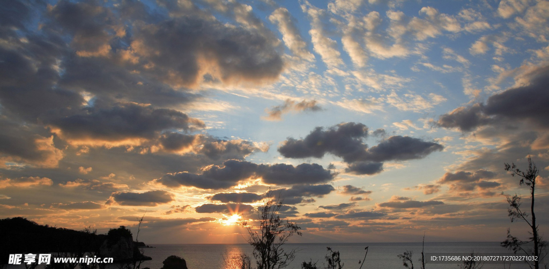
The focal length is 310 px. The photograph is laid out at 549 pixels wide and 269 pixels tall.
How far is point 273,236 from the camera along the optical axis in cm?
1872

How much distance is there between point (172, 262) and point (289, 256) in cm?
5700

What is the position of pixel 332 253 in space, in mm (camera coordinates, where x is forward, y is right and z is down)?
(24953, 4578, 9432)

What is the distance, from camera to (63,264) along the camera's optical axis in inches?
893

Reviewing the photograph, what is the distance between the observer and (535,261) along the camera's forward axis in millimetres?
22703

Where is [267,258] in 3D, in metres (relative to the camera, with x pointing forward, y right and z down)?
(18.34, -0.42, 7.22)

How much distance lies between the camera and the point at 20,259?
2355 centimetres

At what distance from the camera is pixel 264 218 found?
62.1ft

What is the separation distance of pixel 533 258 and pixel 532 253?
17.0 feet

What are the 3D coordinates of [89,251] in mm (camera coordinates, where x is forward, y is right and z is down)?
(23094, -13577, 8611)

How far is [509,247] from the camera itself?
2438 cm

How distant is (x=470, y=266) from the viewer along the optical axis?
21641mm

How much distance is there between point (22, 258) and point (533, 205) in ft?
125

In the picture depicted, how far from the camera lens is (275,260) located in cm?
1973

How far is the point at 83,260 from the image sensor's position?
70.7 feet
